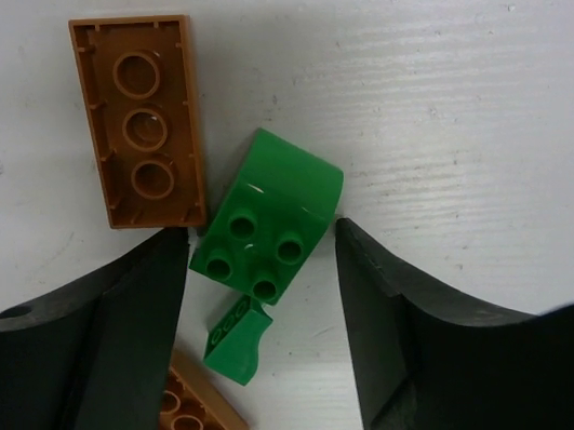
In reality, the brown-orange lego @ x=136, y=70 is 32 millimetres wide.
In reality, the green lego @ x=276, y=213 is 31 millimetres wide.
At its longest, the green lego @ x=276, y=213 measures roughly 48 millimetres.
